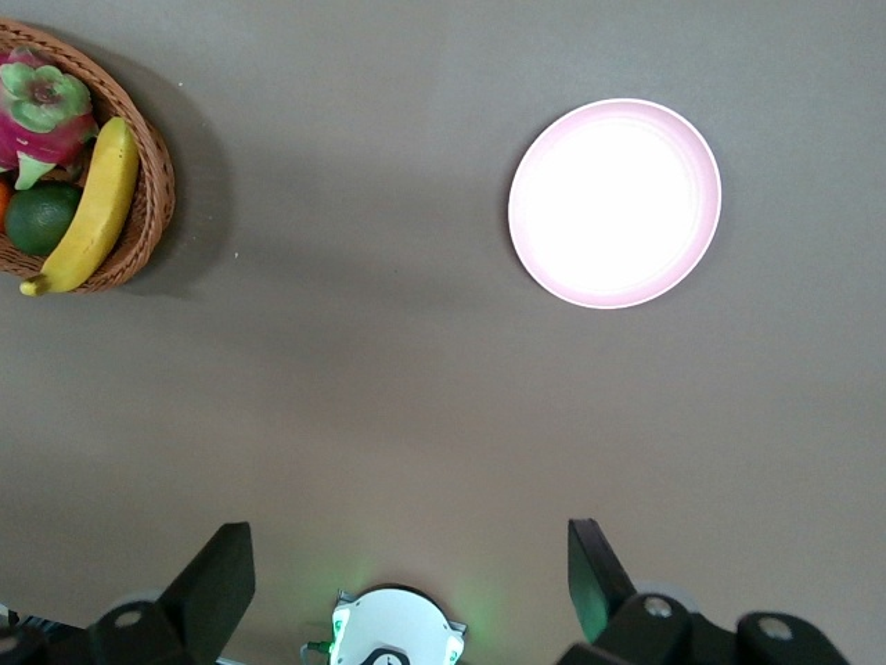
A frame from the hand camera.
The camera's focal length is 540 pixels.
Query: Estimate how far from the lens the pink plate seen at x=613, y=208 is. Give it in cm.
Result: 51.7 centimeters
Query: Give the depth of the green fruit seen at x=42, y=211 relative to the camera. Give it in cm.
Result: 52.8 centimeters
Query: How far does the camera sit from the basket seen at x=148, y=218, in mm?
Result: 517 millimeters
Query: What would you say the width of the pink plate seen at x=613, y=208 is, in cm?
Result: 19.6 centimeters
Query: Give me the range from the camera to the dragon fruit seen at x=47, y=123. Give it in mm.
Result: 467 millimeters
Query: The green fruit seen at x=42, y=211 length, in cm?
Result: 7.7 centimeters
